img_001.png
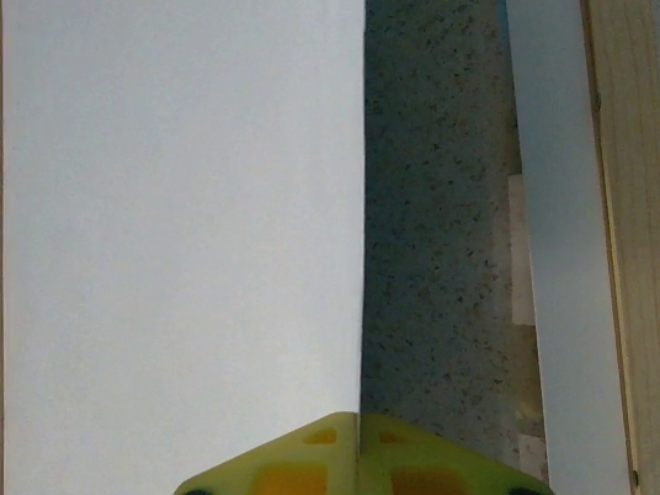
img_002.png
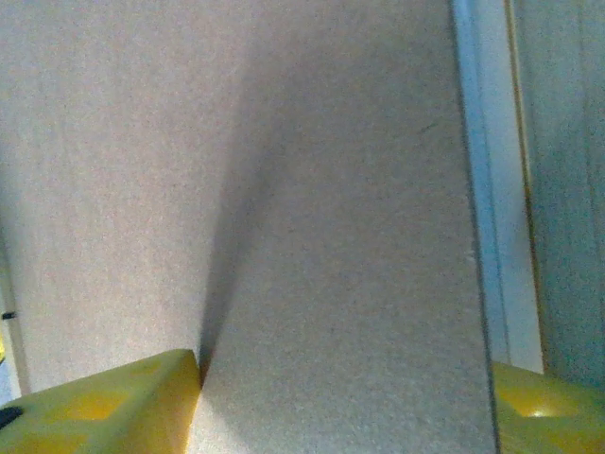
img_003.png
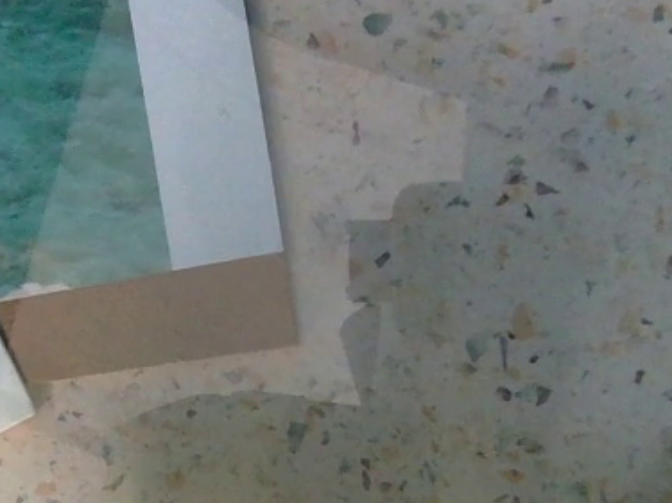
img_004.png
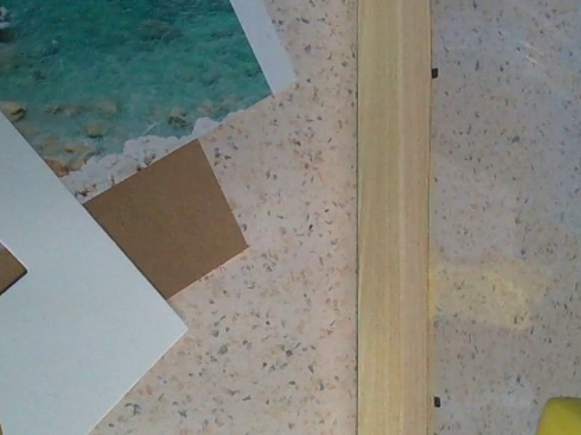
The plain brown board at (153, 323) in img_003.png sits 9.9cm from the camera.
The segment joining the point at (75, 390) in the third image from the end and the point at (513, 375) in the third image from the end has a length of 8.2cm.
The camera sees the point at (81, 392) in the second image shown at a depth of 7.0cm.
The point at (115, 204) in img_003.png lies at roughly 10.0cm from the camera.
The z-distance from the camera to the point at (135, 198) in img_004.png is 17.9cm.
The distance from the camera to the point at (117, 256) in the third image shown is 10.0cm.
